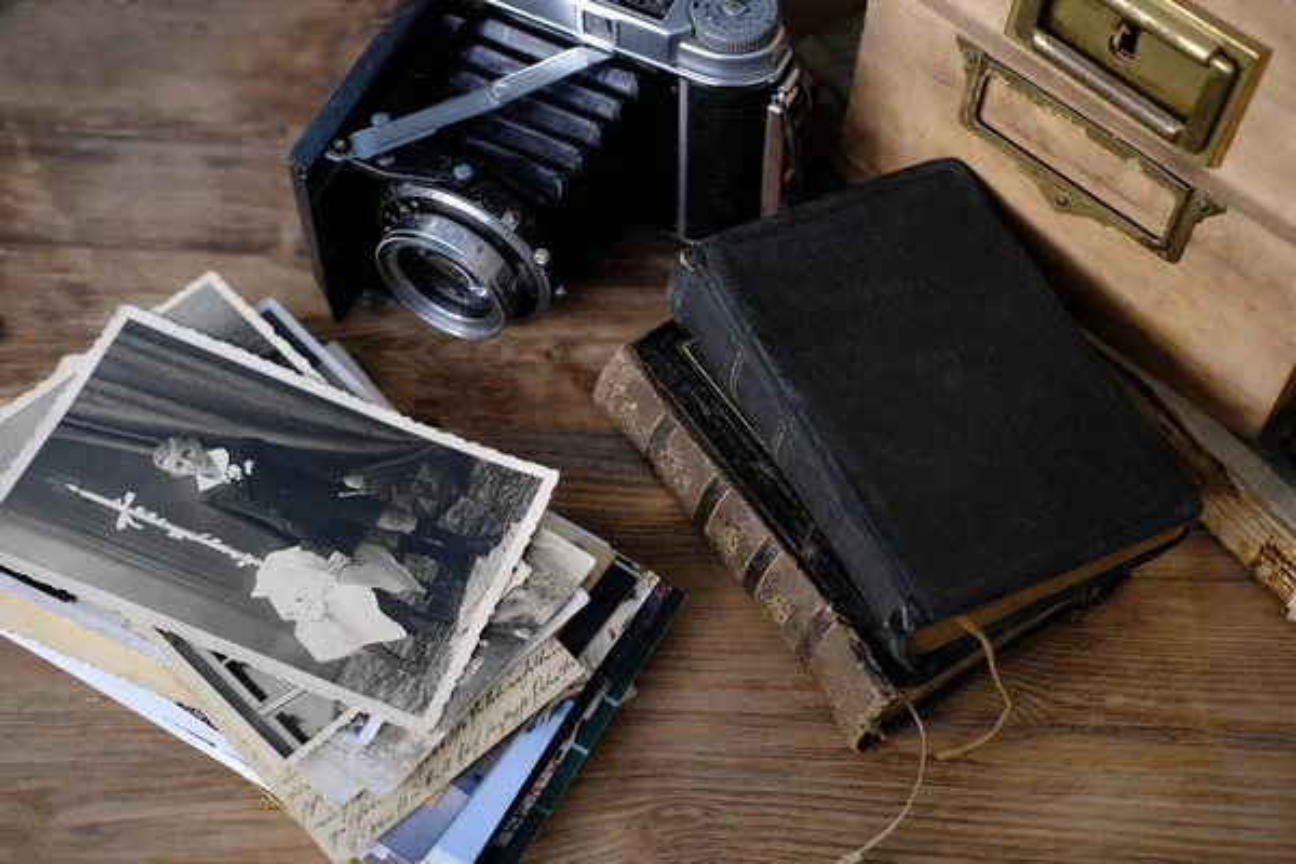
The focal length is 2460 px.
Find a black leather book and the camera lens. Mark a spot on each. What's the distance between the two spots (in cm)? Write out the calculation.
Black leather book: pixel (929, 402), depth: about 69.1 cm
Camera lens: pixel (448, 275), depth: about 77.3 cm
Offset across the image: about 14.8 cm
Depth offset = 77.3 - 69.1 = 8.2 cm
Total distance = sqrt(offset across the image^2 + depth offset^2) = sqrt(14.8^2 + 8.2^2) = 16.9 cm
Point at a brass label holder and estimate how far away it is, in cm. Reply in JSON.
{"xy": [1065, 186], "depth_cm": 71.0}
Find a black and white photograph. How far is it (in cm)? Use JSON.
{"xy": [487, 666], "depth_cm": 69.4}
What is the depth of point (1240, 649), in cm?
72.1
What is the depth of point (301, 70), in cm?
83.0
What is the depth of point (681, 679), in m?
0.716
